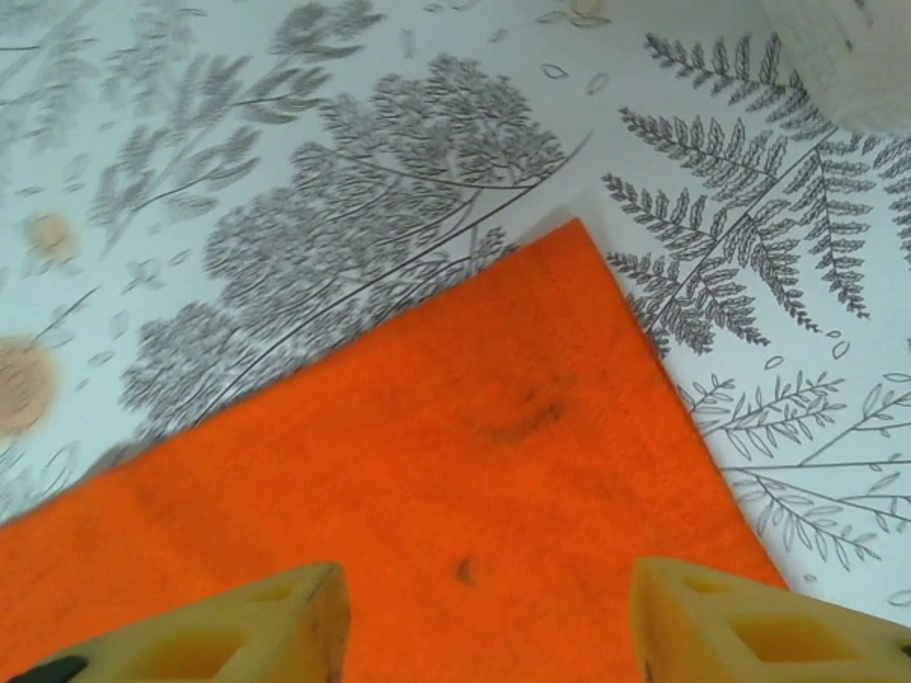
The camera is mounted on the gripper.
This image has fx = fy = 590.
1. How far is the fingertip position from the orange t-shirt at pixel [417, 454]?
roughly 7.9 cm
